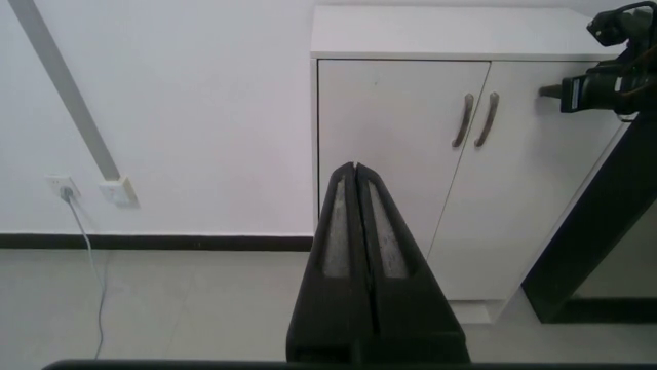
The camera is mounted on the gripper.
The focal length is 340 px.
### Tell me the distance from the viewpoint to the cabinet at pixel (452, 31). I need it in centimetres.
That's 55 cm.

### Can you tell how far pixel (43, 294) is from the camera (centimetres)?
Estimated at 106 cm.

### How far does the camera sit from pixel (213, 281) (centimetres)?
Around 109 cm.

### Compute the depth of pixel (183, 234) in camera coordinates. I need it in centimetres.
Approximately 113 cm.

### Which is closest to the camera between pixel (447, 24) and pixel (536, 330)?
The closer one is pixel (447, 24).

